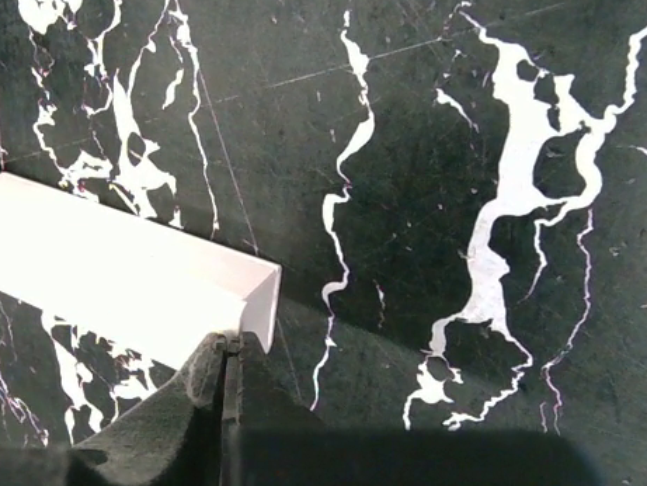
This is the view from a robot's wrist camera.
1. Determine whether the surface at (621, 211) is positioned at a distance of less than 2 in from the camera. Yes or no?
no
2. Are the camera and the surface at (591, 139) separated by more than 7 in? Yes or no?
no
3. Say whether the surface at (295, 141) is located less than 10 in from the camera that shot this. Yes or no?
yes
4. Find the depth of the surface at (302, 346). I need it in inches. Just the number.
6.8
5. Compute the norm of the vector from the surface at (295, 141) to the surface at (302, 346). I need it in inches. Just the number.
2.3
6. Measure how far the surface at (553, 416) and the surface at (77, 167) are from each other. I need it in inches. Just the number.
5.8
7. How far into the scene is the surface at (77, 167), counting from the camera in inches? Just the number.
7.0
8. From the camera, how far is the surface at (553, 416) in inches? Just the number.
5.9
